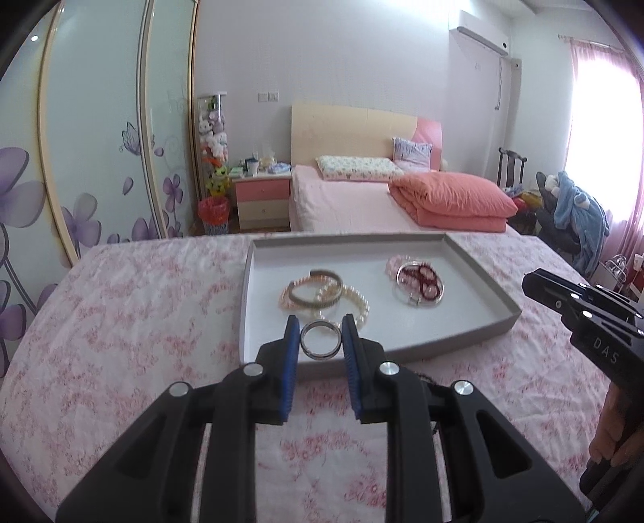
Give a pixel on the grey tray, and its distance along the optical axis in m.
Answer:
[488, 277], 0.296 m

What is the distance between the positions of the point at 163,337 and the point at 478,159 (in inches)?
126.26

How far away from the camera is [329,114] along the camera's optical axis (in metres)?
1.85

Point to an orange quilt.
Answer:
[450,200]

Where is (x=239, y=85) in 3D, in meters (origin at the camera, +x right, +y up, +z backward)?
(-0.694, 1.514, -1.625)

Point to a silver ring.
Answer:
(320, 340)

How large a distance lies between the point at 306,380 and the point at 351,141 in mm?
2165

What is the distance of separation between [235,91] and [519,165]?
296.5 centimetres

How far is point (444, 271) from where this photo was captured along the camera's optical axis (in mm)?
355

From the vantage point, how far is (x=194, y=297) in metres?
0.29

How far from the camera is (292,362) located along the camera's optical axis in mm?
86

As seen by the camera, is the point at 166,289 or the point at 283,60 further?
the point at 283,60

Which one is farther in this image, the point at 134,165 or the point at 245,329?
the point at 134,165

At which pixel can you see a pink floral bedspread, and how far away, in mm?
[120, 322], 232 mm

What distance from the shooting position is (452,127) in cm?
207.6

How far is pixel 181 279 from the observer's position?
0.31 m

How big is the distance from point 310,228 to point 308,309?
902mm

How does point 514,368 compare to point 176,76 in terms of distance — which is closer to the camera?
point 514,368

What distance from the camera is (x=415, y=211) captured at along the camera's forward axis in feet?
4.21

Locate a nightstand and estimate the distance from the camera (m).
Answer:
(262, 197), 1.891 m

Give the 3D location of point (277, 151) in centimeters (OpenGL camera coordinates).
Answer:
(-38.4, 98.6, -202.5)

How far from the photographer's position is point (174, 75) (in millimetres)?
1177

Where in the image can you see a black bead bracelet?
[426, 378]
